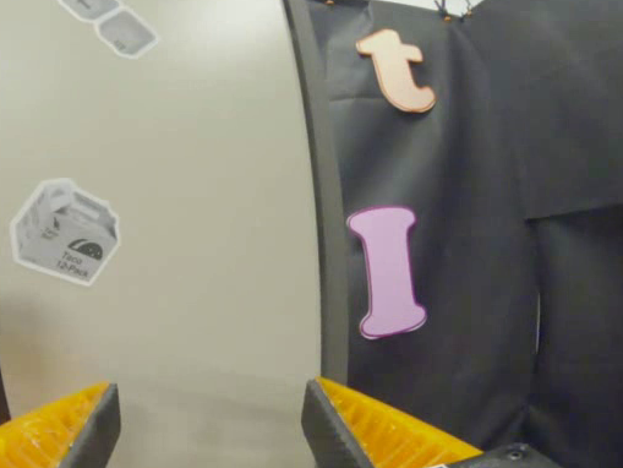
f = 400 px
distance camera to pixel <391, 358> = 32.6 in
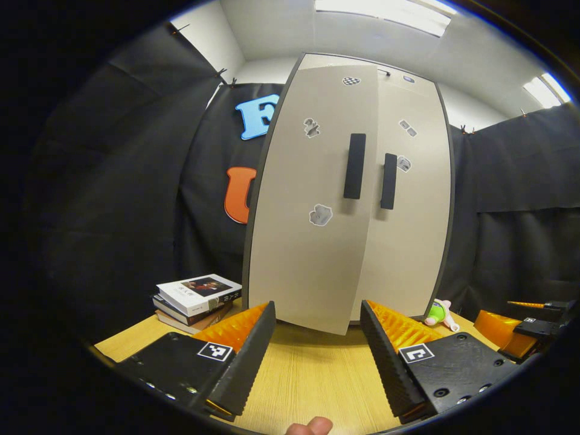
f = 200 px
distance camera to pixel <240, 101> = 39.5 in
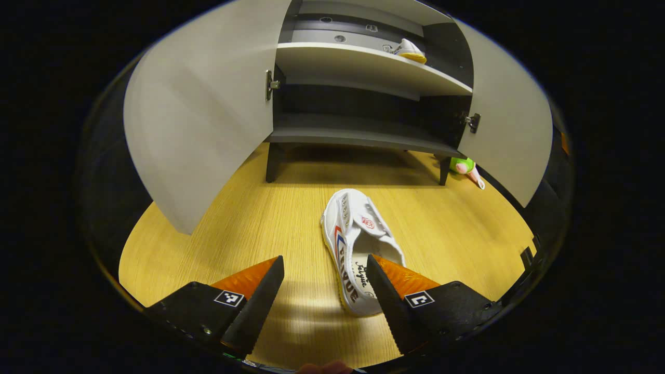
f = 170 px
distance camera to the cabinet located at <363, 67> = 11.6 in
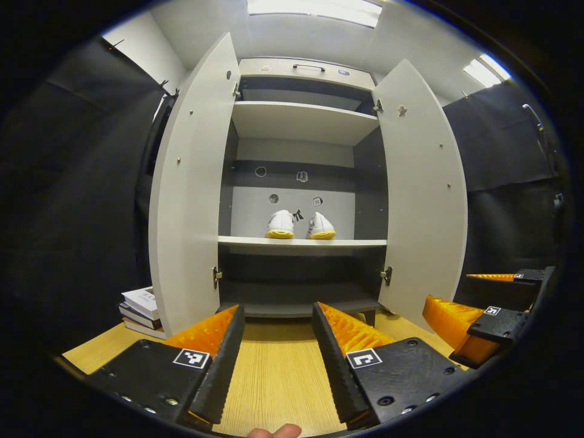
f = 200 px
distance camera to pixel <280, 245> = 20.5 in
